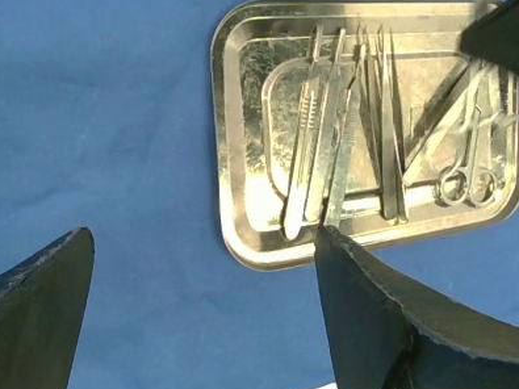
Which way, and how far, should the hand shift sideways to be centered on the tray near (260, 41)?
1: 2.6cm to the right
2: 2.6cm to the left
Answer: 1
the depth at the tray near (260, 41)?
1: 20.1cm
2: 31.1cm
Answer: 2
